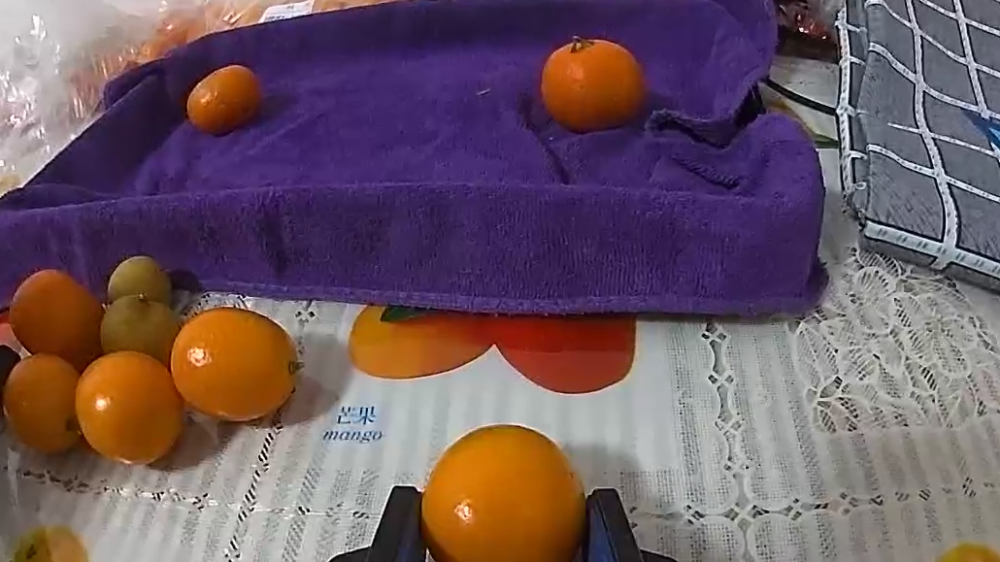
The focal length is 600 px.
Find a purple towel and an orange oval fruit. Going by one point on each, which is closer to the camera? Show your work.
Purple towel: pixel (403, 164), depth ≈ 23.4 cm
Orange oval fruit: pixel (500, 497), depth ≈ 10.4 cm
Compare the depths: 10.4 < 23.4
Closer: orange oval fruit
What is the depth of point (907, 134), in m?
0.196
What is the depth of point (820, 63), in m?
0.295
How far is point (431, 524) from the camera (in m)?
0.107
